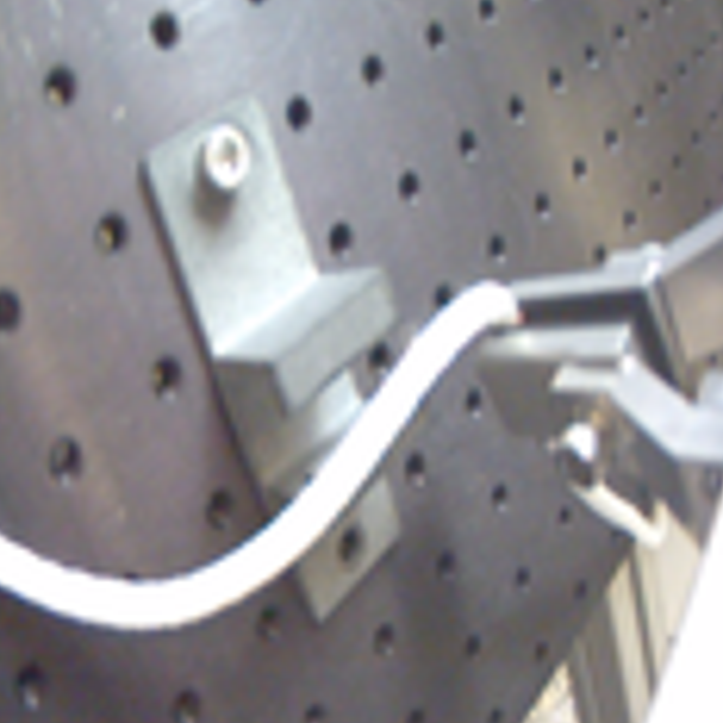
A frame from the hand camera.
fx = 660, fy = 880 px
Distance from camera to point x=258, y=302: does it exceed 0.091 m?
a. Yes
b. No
a. Yes
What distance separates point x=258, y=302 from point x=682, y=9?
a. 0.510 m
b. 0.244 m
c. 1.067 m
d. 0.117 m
b. 0.244 m
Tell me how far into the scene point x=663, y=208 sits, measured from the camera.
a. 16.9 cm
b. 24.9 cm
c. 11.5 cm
b. 24.9 cm
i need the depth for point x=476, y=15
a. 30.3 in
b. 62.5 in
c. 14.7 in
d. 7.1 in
d. 7.1 in
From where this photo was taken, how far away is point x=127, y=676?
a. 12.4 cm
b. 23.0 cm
a. 12.4 cm
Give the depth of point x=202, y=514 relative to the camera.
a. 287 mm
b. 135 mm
b. 135 mm
